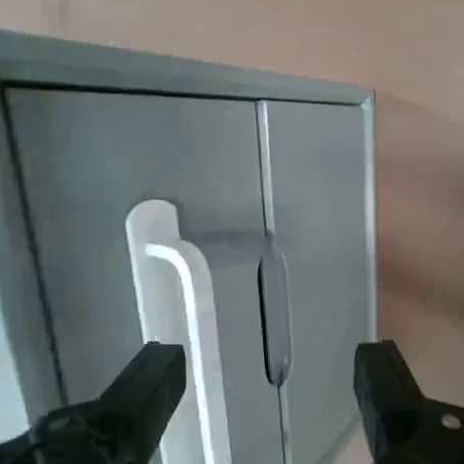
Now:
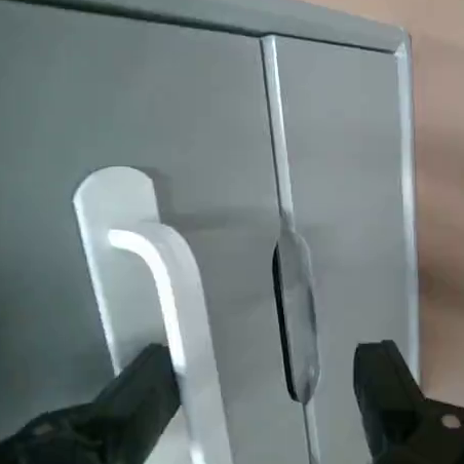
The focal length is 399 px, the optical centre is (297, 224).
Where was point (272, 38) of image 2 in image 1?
[264, 102]
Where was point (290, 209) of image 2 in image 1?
[272, 230]
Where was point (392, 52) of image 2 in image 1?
[359, 105]
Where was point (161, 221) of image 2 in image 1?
[182, 238]
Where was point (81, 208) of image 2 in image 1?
[130, 229]
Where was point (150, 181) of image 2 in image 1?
[175, 209]
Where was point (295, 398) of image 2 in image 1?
[271, 382]
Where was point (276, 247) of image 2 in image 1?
[261, 259]
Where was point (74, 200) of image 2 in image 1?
[126, 222]
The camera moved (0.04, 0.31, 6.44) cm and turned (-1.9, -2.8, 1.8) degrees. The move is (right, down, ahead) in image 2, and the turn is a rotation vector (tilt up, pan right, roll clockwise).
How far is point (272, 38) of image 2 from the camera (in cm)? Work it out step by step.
Match in image 1: (264, 102)
Lens distortion: small
Without the rotation = (264, 102) rotated by (1.9, 2.8, -1.8) degrees = (279, 89)
Shift in y = 89 - 38 = 51 px
Pixels from centre = 89 - 224 = -135 px
Depth = (focal length * move down - pixels from centre * move ahead) / shift = (399 * 0.31 - (-135) * 6.44) / 51 = (123.69 - (-869.4)) / 51 = 993.09 / 51 = 19.5 cm
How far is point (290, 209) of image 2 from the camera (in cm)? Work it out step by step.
Match in image 1: (272, 230)
Lens distortion: small
Without the rotation = (272, 230) rotated by (1.9, 2.8, -1.8) degrees = (292, 217)
Shift in y = 217 - 209 = 8 px, too small to triangulate
Depth by eye: about 21.8 cm
